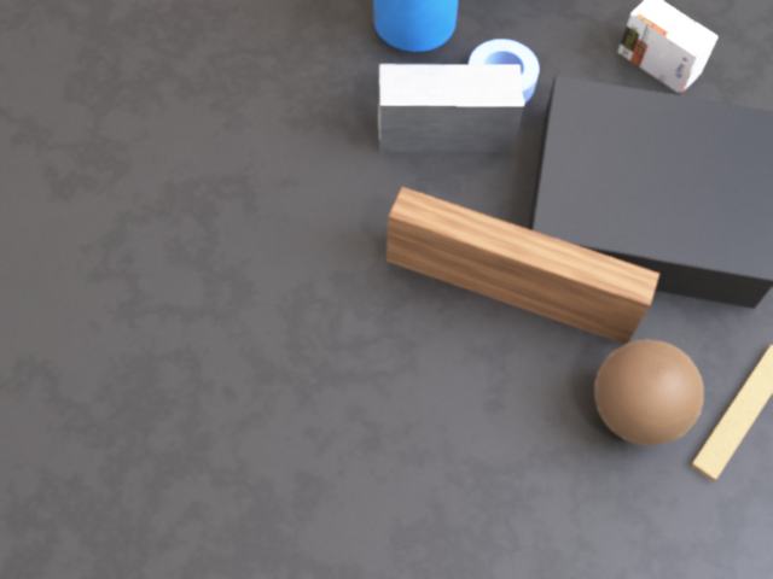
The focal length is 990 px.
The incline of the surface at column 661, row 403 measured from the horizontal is 34°.
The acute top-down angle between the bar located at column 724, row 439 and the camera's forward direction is 36°.
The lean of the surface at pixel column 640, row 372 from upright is 68°.
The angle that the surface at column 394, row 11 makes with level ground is 90°.
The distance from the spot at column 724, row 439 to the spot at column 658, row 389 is 83 millimeters.
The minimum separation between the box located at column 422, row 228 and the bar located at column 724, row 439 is 77 millimeters.
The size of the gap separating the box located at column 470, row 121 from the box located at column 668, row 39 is 110 millimeters.
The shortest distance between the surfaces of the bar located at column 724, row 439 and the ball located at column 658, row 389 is 22 millimeters.
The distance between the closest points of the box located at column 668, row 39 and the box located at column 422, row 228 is 201 millimeters.
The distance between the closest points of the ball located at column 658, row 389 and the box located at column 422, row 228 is 14 millimeters.
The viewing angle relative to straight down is 27°.
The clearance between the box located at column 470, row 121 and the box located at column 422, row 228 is 71 millimeters.
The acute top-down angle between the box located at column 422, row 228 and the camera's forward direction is 71°.
